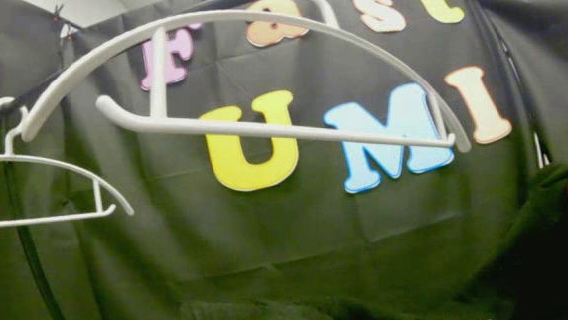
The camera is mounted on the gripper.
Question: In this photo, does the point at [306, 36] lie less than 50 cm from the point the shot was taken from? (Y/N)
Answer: N.

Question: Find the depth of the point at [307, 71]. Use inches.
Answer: 41.8 in.

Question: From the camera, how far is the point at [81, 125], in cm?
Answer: 107.2 cm.

